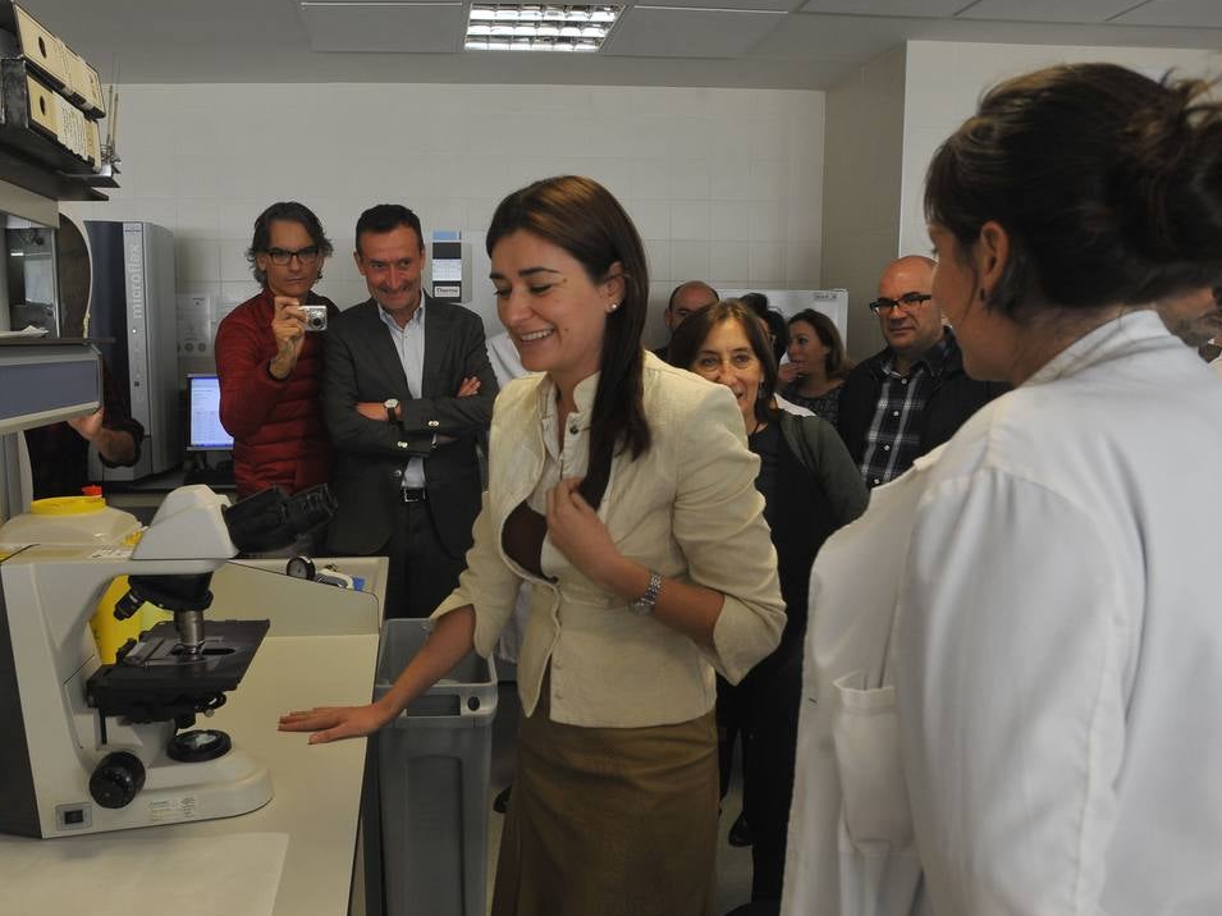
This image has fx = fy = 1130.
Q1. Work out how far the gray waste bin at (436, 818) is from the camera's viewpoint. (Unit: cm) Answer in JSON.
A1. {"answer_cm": 223}

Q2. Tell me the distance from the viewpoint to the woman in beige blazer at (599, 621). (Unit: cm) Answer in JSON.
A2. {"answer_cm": 157}

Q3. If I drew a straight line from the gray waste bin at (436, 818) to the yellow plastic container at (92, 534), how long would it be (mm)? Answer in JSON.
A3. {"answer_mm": 866}

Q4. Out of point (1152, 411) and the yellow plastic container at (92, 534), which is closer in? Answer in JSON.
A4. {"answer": "point (1152, 411)"}

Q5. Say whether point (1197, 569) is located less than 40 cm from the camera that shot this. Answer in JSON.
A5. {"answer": false}

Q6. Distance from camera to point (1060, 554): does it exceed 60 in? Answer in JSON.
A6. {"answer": false}

